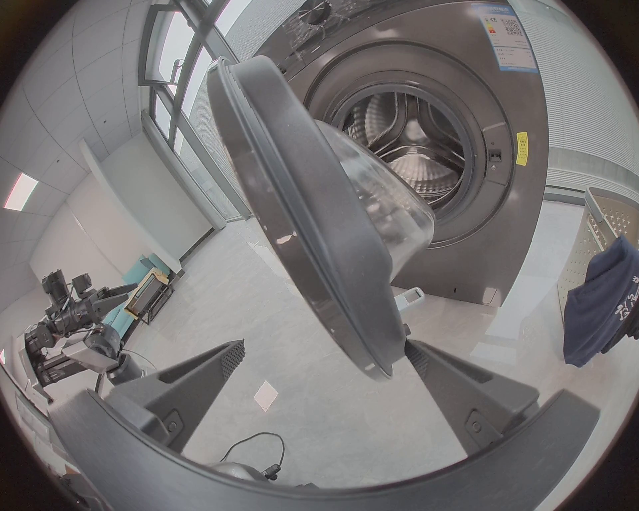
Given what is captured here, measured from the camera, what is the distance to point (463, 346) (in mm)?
375

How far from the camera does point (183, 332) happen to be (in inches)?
44.09

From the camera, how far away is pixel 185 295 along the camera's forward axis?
165.4 cm

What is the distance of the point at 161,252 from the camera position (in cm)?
214.8

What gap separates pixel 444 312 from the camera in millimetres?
481

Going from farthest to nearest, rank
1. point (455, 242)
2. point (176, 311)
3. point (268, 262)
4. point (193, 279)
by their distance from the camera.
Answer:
point (193, 279)
point (176, 311)
point (268, 262)
point (455, 242)

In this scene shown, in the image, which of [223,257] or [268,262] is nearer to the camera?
[268,262]

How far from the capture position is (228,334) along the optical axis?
87.5 centimetres

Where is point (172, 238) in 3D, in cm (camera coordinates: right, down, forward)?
(-274.3, -32.4, 262.4)

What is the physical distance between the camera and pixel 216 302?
1.197m

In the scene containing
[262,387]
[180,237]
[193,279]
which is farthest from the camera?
[180,237]

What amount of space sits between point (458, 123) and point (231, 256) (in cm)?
197.2

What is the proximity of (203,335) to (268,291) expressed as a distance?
1.894 feet

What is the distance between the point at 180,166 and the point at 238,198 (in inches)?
63.44

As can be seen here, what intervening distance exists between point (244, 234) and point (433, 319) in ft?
6.992

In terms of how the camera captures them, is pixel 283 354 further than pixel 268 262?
No

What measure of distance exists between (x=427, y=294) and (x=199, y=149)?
3.022 metres

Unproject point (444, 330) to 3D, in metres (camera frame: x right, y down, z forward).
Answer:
(0.386, 0.233, 0.442)

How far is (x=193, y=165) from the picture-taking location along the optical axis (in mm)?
2382

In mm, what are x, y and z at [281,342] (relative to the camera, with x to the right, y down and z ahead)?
(-166, 379, 694)

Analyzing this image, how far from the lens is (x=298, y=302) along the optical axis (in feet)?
2.723

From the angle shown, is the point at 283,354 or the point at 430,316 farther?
the point at 283,354

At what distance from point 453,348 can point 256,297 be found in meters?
0.998
